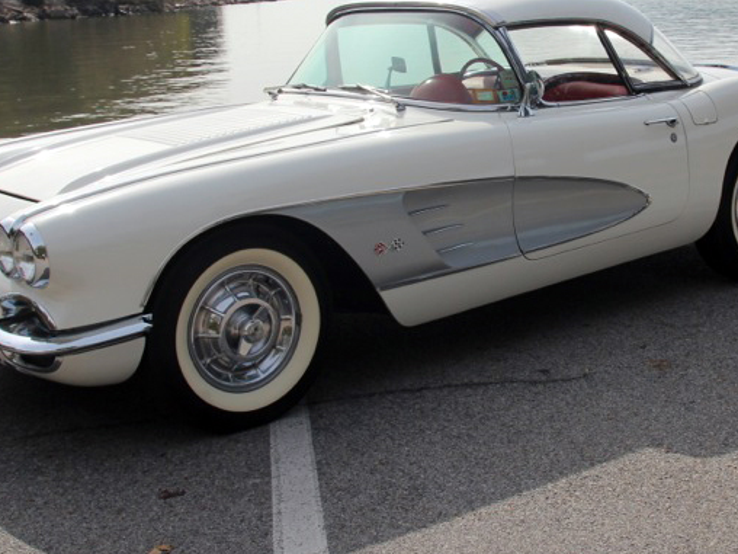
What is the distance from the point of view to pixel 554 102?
180 inches

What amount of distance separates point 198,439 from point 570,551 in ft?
4.54

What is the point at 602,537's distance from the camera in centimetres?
301

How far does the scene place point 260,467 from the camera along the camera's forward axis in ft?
11.5

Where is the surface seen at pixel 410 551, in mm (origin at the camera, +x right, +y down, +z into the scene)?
(113, 748, 2971)

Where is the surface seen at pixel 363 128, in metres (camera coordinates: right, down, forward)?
(-0.02, -0.58, 4.18)

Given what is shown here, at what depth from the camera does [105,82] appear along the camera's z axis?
30046 millimetres

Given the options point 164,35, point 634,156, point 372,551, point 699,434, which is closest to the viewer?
point 372,551

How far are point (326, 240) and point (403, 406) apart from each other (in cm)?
67

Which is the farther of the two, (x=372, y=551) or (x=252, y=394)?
(x=252, y=394)

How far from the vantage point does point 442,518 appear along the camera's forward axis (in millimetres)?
3145

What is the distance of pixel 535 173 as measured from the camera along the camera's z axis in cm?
432

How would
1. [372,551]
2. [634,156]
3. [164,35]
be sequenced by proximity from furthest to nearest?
[164,35]
[634,156]
[372,551]

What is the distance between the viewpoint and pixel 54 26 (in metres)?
69.8

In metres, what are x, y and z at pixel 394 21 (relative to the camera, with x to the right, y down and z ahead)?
(0.12, -1.16, 4.85)

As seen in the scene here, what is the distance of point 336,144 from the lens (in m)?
3.95

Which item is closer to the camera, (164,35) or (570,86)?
(570,86)

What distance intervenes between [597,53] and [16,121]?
1895 cm

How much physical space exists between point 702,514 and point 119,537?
1670mm

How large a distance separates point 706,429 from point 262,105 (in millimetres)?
2414

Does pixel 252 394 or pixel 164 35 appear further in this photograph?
pixel 164 35

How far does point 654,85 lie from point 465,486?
2496 mm

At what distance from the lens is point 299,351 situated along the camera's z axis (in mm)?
3835
